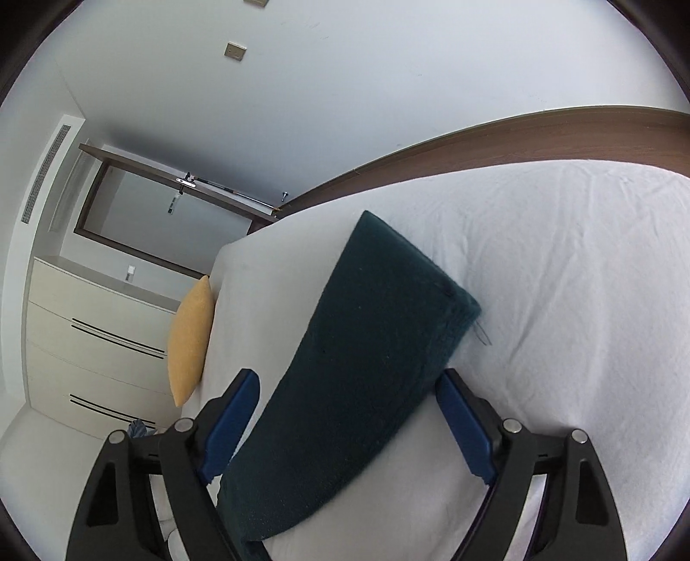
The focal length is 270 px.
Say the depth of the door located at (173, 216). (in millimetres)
3054 mm.
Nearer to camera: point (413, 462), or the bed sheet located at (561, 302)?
The bed sheet located at (561, 302).
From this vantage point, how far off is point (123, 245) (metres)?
1.908 m.
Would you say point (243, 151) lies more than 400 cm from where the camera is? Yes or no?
No.
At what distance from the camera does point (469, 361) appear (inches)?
4.2 in.
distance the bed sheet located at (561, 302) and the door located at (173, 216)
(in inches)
159.3 in.
